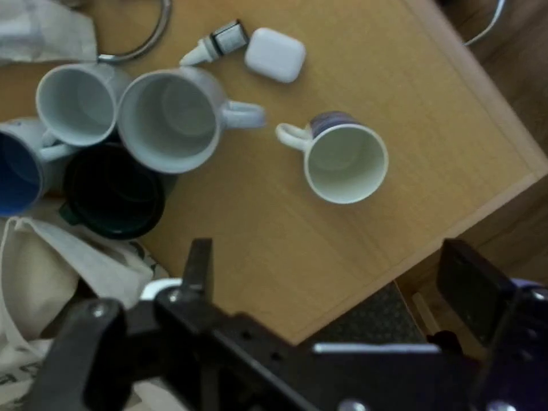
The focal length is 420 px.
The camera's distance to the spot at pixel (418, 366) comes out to 9.3 cm.
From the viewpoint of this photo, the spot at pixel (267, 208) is 51.5 cm away.
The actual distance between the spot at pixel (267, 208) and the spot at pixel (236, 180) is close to 5.1 cm.
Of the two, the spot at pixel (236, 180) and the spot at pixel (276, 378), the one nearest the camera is the spot at pixel (276, 378).
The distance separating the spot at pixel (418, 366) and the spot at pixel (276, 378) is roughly 3.4 cm.
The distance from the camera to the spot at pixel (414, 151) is 48.6 cm.
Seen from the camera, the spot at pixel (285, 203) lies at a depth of 51.3 cm.
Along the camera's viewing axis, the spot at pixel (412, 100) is 46.4 cm out.
